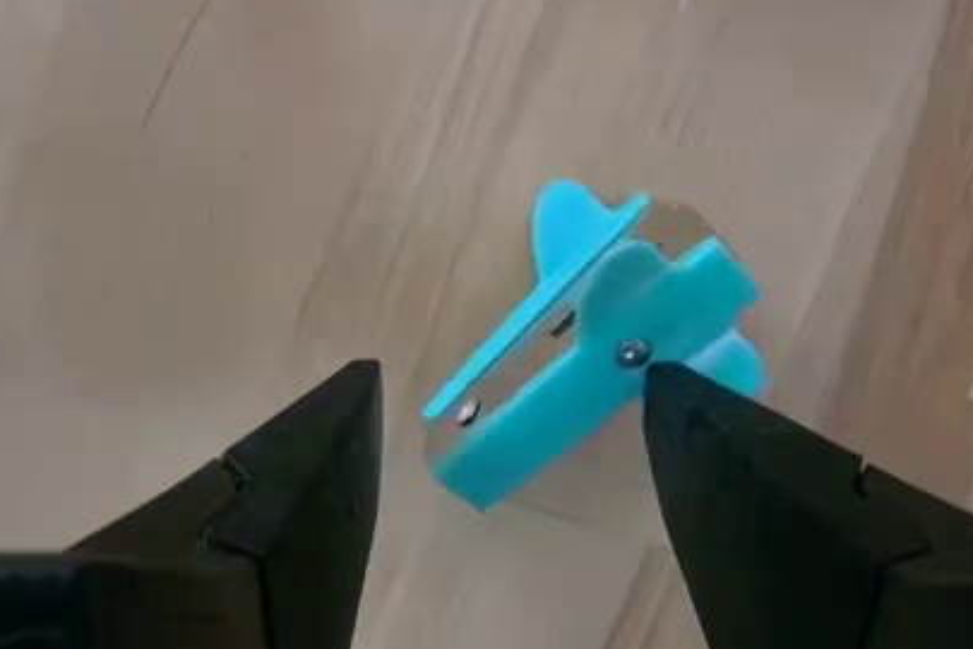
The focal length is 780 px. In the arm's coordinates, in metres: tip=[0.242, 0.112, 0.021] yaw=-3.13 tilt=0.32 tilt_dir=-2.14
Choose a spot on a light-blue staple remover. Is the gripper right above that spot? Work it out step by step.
Light-blue staple remover: pixel (592, 342)
Spot straight below the gripper: (520, 410)
Gap right in the image ≈ 0.010 m
Gap up in the image ≈ 0.010 m
Image right, in the arm's axes = (cos(yaw), sin(yaw)) = (cos(-3.13), sin(-3.13)) = (-1.000, -0.012)
Image up, in the arm's axes = (-sin(yaw), cos(yaw)) = (0.012, -1.000)
Move = gap right * image right + gap up * image up = 0.010 * (-1.000, -0.012) + 0.010 * (0.012, -1.000) = (-0.010, -0.010) m
New position = tip + move = (0.242, 0.112) + (-0.010, -0.010) = (0.232, 0.102) m
Distance to move = sqrt((-0.010)^2 + (-0.010)^2) = 0.014 m
Lined up (within 0.02 m)? 0.014 < 0.02, so yes
